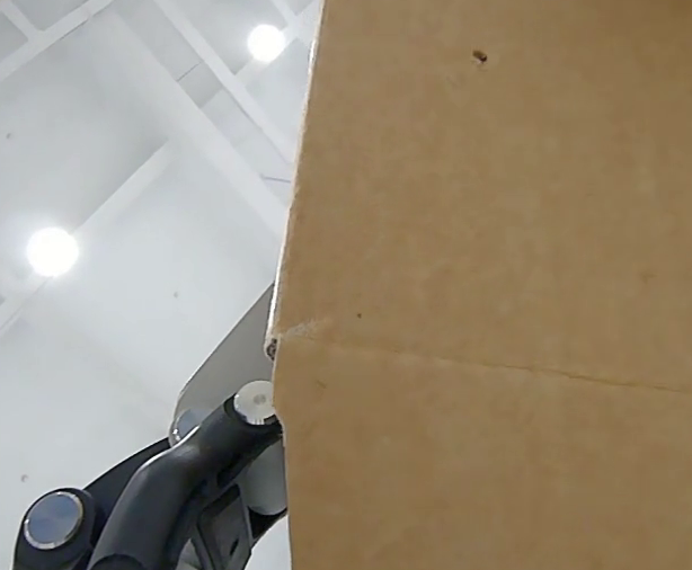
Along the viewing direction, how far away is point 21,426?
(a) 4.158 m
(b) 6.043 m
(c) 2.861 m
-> a
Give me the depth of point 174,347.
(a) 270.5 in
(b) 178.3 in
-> b
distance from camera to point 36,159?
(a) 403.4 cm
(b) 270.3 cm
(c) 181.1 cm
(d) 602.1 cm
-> a
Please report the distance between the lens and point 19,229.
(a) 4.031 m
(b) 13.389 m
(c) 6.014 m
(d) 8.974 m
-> a
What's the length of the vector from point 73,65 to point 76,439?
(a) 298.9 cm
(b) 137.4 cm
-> a
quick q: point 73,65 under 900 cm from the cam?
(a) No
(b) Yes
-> b
